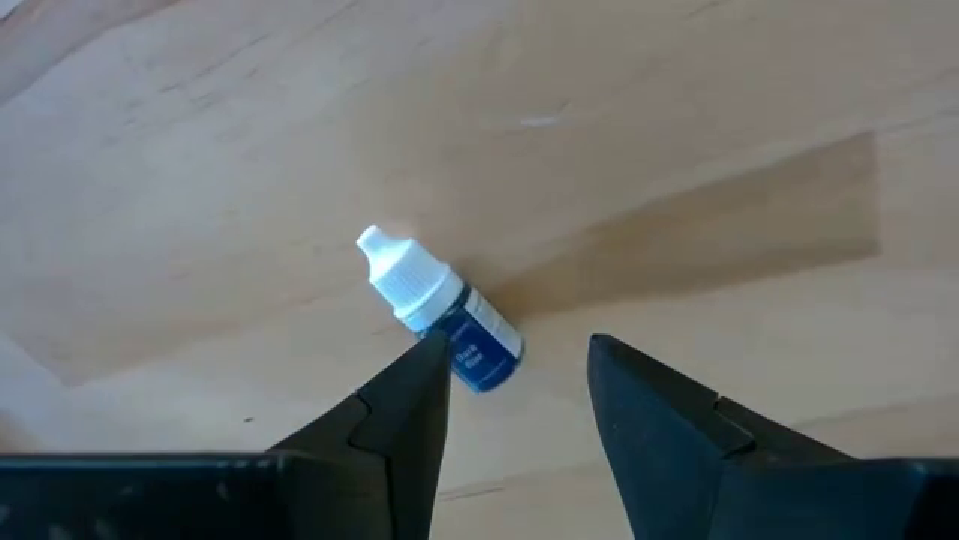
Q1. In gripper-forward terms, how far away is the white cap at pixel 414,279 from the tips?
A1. about 0.7 centimeters

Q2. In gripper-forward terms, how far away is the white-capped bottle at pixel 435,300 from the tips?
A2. about 0.6 centimeters

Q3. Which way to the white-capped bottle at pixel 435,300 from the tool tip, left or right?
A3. left

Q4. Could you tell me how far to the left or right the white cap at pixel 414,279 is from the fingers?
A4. left: 2.6 centimeters

